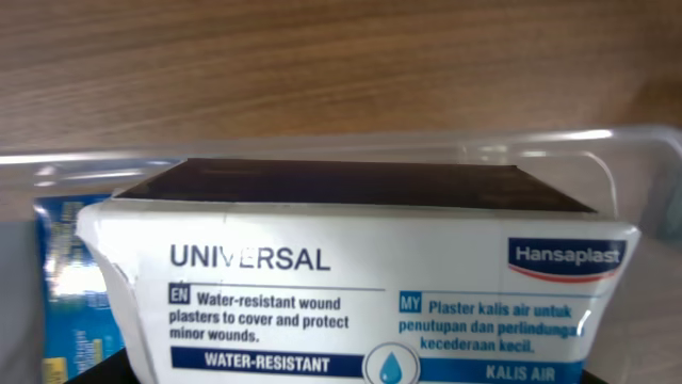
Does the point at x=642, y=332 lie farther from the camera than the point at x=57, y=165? Yes
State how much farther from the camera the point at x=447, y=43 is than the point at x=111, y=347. Roughly 0.07 m farther from the camera.
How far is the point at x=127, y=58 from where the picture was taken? 0.21 m or so.
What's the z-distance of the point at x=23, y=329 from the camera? Close to 0.19 m.
